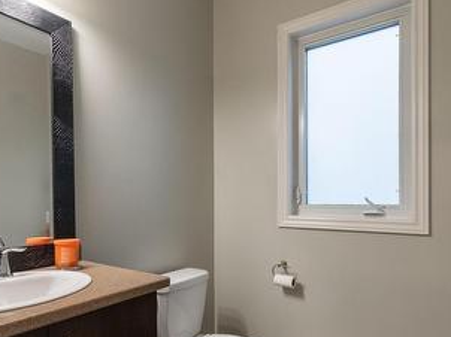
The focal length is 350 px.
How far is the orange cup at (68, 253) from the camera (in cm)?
139.7
